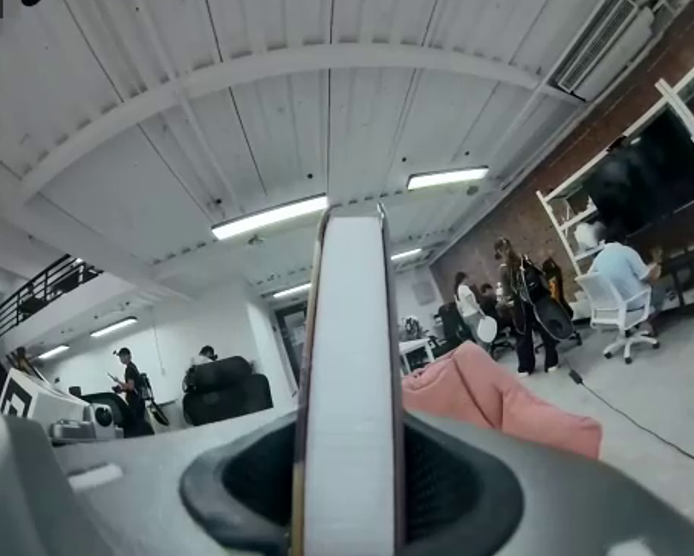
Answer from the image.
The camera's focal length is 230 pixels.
> Report the depth value at the spot at (444, 408). In meters, please. Digits only.
0.87
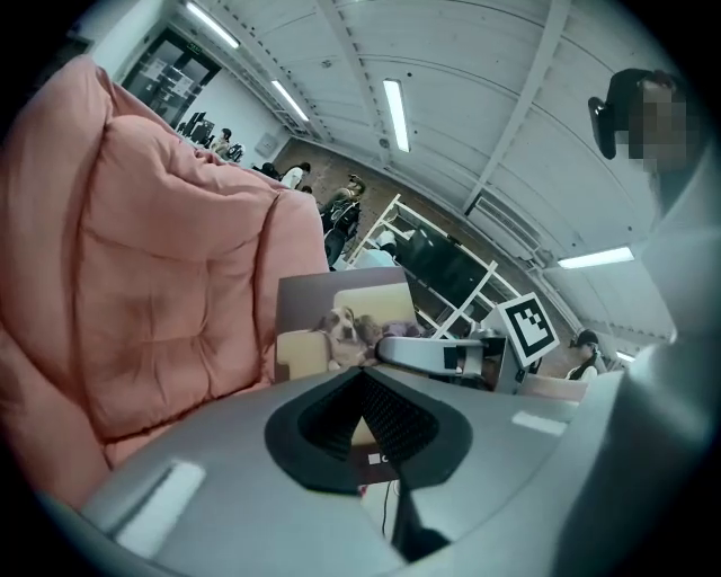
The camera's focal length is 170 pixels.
> Report the depth value at the spot at (461, 267). In meters, please. Digits only.
2.57
